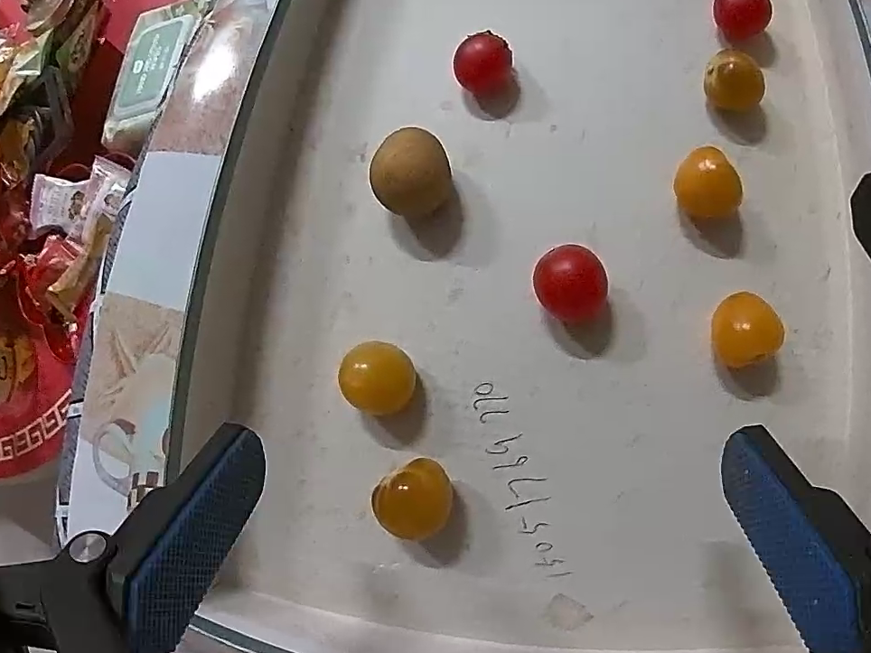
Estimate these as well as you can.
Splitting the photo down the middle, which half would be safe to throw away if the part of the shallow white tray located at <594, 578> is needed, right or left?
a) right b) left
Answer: b) left
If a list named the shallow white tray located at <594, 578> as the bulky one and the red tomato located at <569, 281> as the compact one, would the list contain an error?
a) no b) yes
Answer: a) no
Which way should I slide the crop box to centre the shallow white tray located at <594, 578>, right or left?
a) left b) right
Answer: b) right
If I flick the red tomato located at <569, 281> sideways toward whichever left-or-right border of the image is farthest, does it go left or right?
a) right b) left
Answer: b) left
